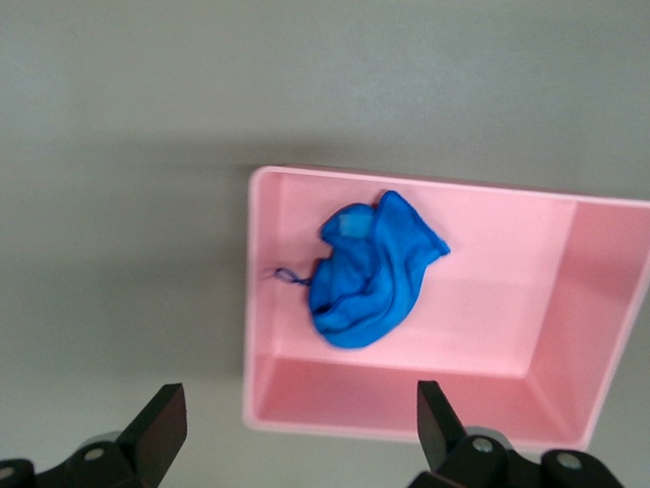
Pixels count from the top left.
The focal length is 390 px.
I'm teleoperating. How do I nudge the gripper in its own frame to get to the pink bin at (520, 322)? Move the gripper 22.8 cm right, 5.7 cm down and 26.4 cm forward.
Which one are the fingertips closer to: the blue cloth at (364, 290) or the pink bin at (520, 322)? Looks like the blue cloth.
